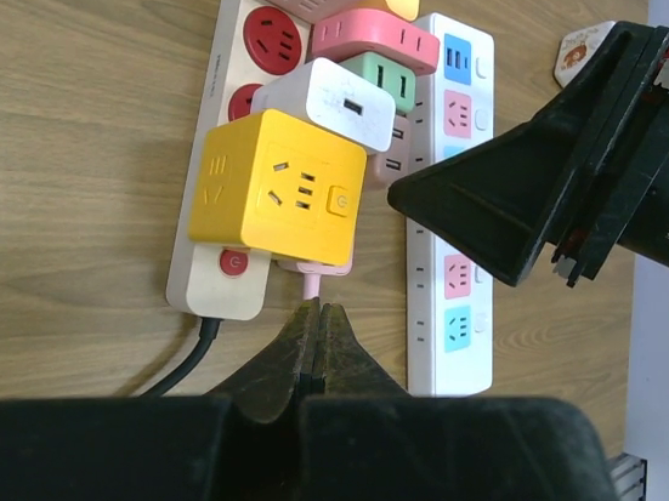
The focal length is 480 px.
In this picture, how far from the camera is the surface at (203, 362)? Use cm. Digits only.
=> 27.4
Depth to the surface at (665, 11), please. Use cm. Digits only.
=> 68.6
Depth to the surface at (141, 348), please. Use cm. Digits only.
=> 25.3
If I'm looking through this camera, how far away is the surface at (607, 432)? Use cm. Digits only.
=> 63.4
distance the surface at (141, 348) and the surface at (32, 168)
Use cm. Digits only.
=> 10.3
